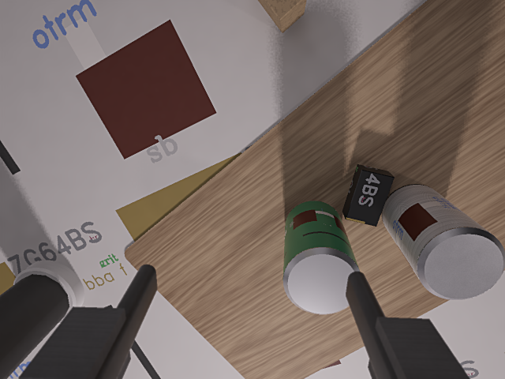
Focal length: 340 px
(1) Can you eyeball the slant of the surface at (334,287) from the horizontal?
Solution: 0°.
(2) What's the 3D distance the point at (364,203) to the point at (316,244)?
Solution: 10.4 cm.
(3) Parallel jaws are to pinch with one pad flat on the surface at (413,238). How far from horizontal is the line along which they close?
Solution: 0°.
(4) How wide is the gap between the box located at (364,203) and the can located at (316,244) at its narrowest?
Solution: 0.5 cm.
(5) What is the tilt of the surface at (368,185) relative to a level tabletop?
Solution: 0°.
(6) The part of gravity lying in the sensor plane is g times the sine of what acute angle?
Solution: 19°.
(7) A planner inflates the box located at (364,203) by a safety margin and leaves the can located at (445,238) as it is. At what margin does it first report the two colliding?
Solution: 0.6 cm.
